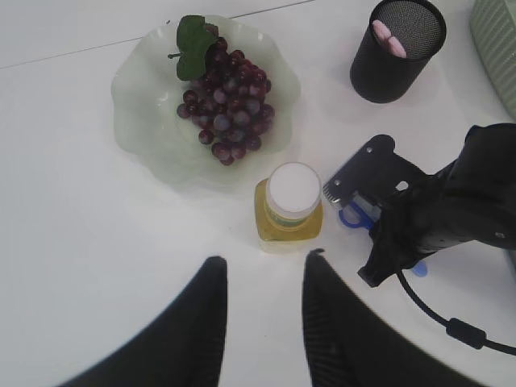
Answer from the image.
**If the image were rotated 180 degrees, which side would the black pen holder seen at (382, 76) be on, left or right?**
left

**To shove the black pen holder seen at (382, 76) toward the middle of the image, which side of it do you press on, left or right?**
right

